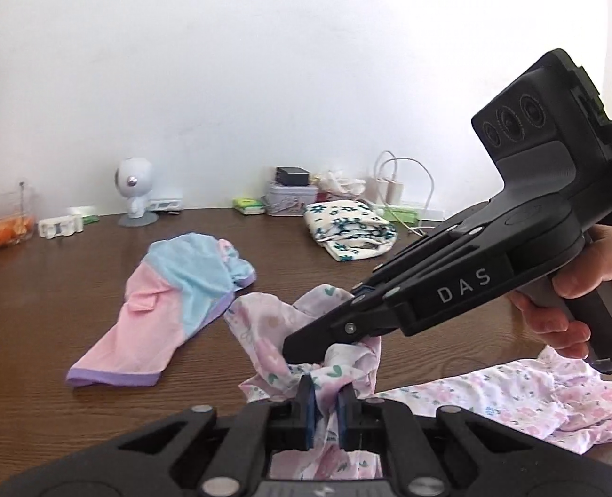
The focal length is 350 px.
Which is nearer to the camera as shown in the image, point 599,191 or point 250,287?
point 599,191

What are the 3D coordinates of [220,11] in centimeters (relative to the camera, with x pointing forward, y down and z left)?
(60.5, -51.2, 18.4)

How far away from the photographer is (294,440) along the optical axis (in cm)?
8.7

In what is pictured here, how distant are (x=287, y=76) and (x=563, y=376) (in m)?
0.735

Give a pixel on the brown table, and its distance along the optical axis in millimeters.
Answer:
(43, 337), 311 millimeters

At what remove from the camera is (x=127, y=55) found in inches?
23.17

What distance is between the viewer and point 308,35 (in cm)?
67.3

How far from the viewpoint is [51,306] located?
14.49 inches

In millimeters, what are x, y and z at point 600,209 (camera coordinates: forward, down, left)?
(94, -20, -107)

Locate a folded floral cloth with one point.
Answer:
(349, 229)

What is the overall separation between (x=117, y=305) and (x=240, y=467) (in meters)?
0.398

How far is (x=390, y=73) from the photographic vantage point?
2.464 ft

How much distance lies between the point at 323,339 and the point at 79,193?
0.761m

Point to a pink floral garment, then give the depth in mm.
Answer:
(532, 403), 274 mm

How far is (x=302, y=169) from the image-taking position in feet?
2.542

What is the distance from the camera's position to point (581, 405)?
0.259m

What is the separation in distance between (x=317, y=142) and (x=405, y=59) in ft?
1.012

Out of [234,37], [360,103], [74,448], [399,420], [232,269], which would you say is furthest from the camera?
[360,103]

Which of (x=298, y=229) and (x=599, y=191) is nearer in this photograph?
(x=599, y=191)

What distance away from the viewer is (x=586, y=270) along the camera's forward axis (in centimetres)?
11.5
